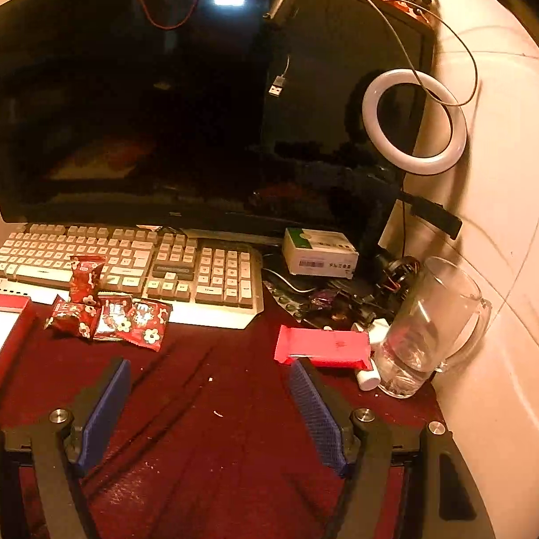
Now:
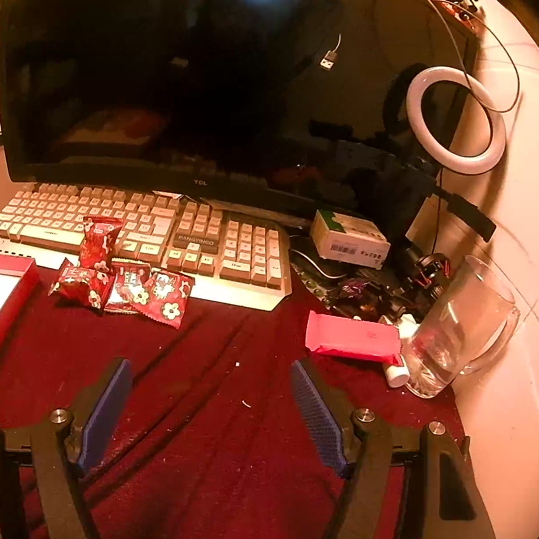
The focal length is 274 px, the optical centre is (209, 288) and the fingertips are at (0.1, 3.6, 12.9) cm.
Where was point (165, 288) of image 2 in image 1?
[145, 316]
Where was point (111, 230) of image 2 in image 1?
[95, 267]
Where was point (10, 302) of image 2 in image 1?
[12, 337]
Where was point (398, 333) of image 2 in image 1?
[368, 338]
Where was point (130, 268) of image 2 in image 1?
[114, 300]
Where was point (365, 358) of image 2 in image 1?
[335, 366]
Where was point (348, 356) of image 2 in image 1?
[319, 365]
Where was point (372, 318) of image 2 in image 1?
[343, 327]
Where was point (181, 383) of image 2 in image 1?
[161, 398]
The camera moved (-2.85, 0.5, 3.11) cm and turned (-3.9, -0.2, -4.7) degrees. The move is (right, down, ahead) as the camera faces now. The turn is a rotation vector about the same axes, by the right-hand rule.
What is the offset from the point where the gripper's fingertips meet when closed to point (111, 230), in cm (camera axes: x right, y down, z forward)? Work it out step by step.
Same point in image 1: (95, 267)
Lens distortion: too large to triangulate
Depth by eye ~ 28.6 cm
Right of the camera ~ -10.9 cm
Down from the camera ~ -6.4 cm
Offset = (right, down, depth) - fingertips = (-10.9, -6.4, 28.6) - (0.1, 3.6, 12.9) = (-11.0, -10.0, 15.7) cm
Between the fingers? no
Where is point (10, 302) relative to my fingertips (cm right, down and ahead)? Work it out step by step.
Same point in image 1: (12, 337)
Lens distortion: too large to triangulate
Depth by eye ~ 21.0 cm
Right of the camera ~ -19.0 cm
Down from the camera ~ 1.4 cm
Offset = (right, down, depth) - fingertips = (-19.0, 1.4, 21.0) - (0.1, 3.6, 12.9) = (-19.1, -2.2, 8.1) cm
Between the fingers? no
